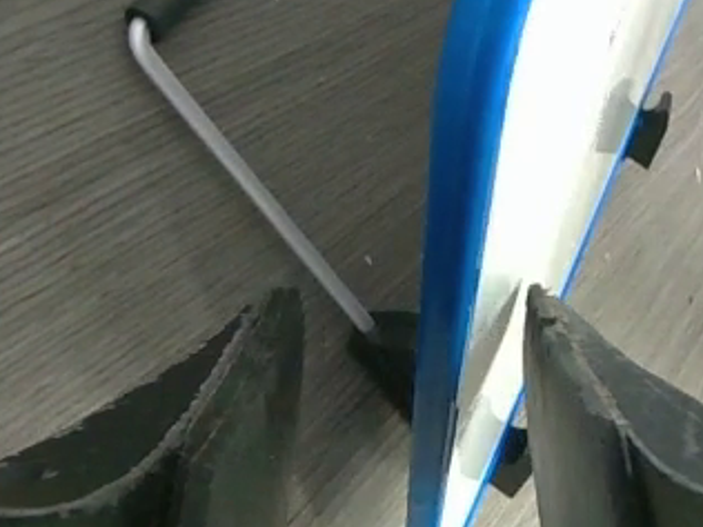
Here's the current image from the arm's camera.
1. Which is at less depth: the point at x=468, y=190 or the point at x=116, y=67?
The point at x=468, y=190.
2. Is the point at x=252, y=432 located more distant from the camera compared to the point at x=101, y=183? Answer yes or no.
No.
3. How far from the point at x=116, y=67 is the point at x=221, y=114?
2.9 centimetres.
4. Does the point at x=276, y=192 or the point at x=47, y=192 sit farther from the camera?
The point at x=276, y=192.
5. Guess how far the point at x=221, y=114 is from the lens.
21.9 centimetres.
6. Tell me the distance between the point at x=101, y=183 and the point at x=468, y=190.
13.0 centimetres.
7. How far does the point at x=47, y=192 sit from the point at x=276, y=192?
6.2 centimetres.
